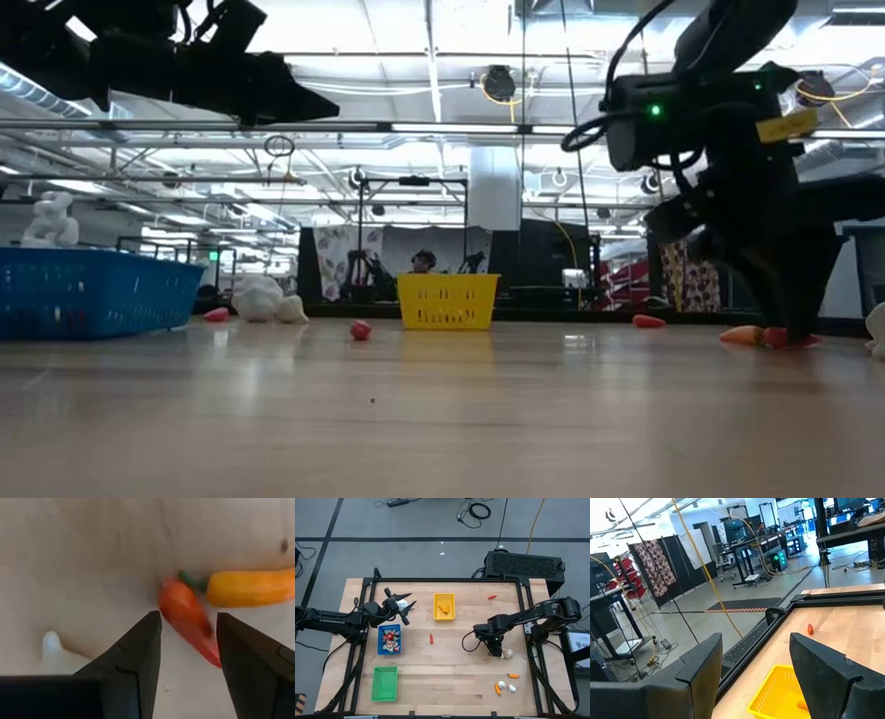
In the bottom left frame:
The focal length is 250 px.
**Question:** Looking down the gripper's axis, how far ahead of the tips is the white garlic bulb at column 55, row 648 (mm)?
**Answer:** 7 mm

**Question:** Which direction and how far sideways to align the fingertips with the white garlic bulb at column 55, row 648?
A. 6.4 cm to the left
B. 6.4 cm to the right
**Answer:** A

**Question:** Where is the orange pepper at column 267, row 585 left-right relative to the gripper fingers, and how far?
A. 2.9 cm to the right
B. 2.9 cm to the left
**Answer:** A

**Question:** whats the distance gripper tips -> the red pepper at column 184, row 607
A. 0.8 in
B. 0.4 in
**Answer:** B

